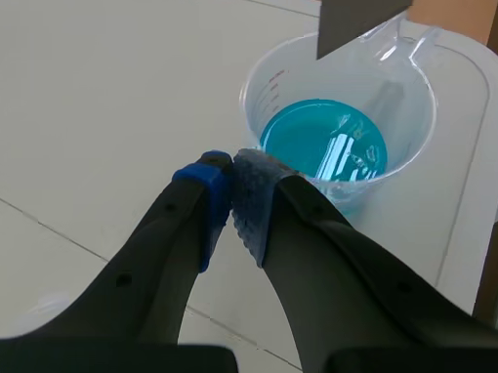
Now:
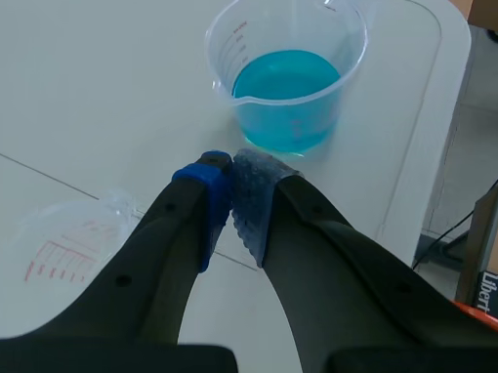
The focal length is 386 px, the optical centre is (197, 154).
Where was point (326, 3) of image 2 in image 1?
[382, 59]
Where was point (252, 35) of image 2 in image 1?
[287, 84]
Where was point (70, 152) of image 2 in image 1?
[64, 195]
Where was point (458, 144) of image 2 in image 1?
hidden
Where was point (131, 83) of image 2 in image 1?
[137, 118]
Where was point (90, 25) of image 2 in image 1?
[92, 45]
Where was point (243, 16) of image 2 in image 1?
[282, 63]
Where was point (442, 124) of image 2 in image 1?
[493, 198]
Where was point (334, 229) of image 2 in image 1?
on the gripper
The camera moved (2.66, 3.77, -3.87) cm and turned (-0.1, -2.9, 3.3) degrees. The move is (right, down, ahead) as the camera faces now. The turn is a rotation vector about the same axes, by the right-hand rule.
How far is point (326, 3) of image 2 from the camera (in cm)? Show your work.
In image 1: (382, 59)
Lens distortion: small
Without the rotation = (382, 59) rotated by (0.1, 2.9, -3.3) degrees = (401, 44)
Disparity in x = 401 - 326 = 75 px
Pixels from centre = 401 - 197 = 204 px
Depth = (focal length * move right - pixels from centre * move ahead) / disparity = (386 * 2.66 - 204 * (-3.87)) / 75 = (1026.76 - (-789.48)) / 75 = 1816.24 / 75 = 24.2 cm
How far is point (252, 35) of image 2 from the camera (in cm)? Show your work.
In image 1: (287, 84)
Lens distortion: small
Without the rotation = (287, 84) rotated by (0.1, 2.9, -3.3) degrees = (304, 77)
Disparity in x = 304 - 252 = 52 px
Pixels from centre = 304 - 197 = 107 px
Depth = (focal length * move right - pixels from centre * move ahead) / disparity = (386 * 2.66 - 107 * (-3.87)) / 52 = (1026.76 - (-414.09)) / 52 = 1440.85 / 52 = 27.7 cm
